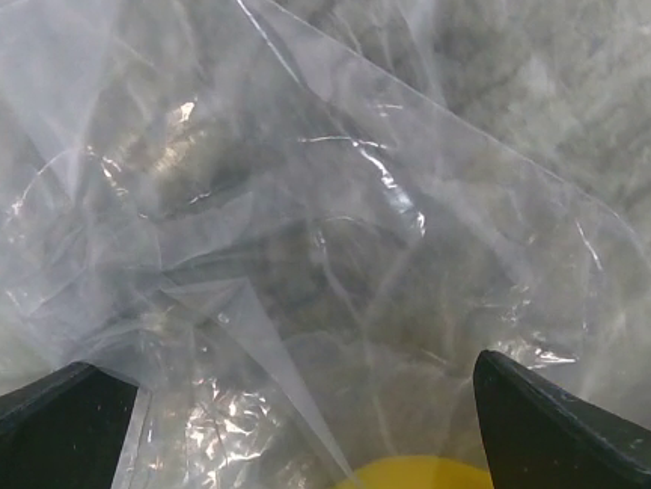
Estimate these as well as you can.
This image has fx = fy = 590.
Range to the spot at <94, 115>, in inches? Approx. 5.5 inches.
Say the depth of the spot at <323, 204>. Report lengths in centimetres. Approx. 15.1 centimetres.
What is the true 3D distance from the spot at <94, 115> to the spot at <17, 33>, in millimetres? Approx. 23 millimetres.
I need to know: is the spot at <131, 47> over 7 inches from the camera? No.
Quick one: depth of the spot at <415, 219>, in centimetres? Approx. 15.4 centimetres.
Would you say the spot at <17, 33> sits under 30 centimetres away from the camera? Yes.
